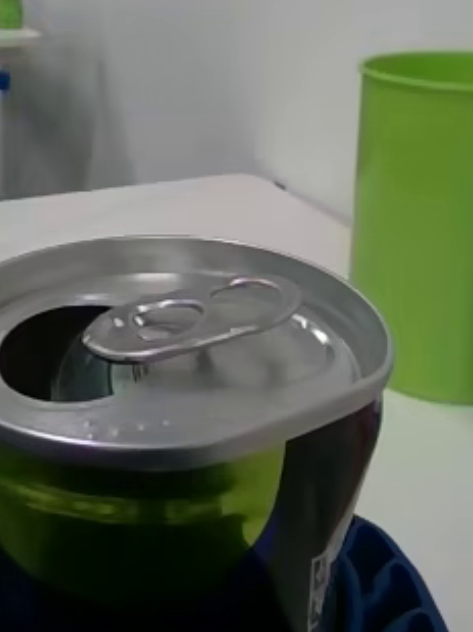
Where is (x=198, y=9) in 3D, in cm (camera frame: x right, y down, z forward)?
(-5.7, -47.0, 120.1)

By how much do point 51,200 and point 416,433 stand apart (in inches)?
23.05

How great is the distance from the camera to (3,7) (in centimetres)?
162.5

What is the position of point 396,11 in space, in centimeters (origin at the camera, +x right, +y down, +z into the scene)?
(15.5, -29.7, 78.1)

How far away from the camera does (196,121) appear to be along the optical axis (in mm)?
1274

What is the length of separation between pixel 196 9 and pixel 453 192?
81.4 centimetres

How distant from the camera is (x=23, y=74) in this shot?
2.507 metres

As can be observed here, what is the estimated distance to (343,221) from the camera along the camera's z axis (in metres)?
0.932

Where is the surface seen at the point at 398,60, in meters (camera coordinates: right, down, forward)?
(0.122, -0.195, 0.612)

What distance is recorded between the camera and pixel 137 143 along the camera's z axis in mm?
1566

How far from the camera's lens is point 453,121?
496mm

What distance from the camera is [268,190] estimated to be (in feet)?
3.392

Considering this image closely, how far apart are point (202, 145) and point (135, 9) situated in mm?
373

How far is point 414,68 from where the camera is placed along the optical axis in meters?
0.621

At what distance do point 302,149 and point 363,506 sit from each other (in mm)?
601

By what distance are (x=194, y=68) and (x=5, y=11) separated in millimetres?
629

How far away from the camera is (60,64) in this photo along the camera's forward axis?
2.052m

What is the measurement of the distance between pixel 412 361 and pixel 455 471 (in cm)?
9.2
